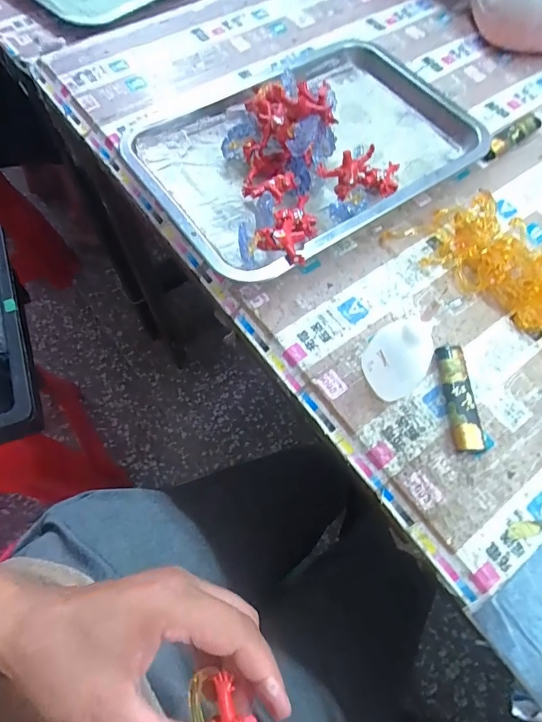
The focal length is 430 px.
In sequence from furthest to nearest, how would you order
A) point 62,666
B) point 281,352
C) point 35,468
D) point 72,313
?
1. point 72,313
2. point 35,468
3. point 281,352
4. point 62,666

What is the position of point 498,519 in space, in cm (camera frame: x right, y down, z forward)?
(14.8, 10.3, 27.6)

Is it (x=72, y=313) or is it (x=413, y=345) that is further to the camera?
(x=72, y=313)

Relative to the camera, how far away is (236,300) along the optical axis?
34.4 cm

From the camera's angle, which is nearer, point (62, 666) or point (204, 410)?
point (62, 666)

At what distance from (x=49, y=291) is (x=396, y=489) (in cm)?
116.4

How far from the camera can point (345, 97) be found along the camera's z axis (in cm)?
44.5

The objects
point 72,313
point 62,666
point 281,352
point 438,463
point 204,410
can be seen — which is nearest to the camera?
point 62,666

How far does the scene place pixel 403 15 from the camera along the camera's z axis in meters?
0.513

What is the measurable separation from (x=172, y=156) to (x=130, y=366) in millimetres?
759

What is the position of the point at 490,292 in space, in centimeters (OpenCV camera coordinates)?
(17.9, -5.6, 34.7)

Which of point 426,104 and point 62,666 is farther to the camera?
point 426,104

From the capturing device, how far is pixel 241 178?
0.391m

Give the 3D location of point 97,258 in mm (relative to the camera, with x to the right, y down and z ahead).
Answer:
(-513, -303, 1258)

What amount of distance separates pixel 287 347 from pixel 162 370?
820 mm

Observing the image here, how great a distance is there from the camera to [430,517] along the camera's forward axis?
0.276m

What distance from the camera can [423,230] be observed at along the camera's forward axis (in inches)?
14.60

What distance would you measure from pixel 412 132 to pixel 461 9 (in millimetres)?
234

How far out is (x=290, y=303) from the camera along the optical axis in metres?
0.343

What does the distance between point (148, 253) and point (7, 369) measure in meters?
0.757

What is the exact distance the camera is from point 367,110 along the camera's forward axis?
44.2 centimetres

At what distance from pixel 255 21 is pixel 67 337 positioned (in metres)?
0.875

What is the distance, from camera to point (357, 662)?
1.647 ft
